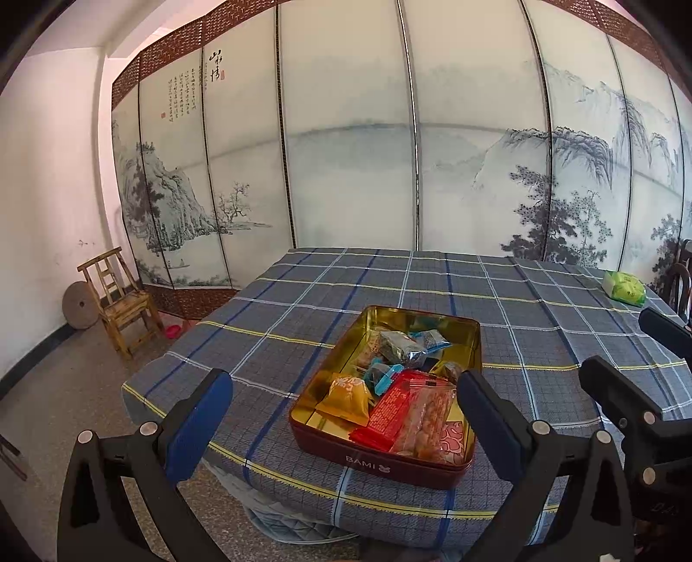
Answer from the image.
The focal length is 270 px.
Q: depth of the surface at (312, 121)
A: ~83.3cm
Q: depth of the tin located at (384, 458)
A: ~19.2cm
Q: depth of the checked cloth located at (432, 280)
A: ~59.7cm
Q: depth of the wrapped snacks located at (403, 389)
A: ~28.3cm
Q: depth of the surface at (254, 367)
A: ~36.8cm
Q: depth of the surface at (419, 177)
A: ~82.9cm
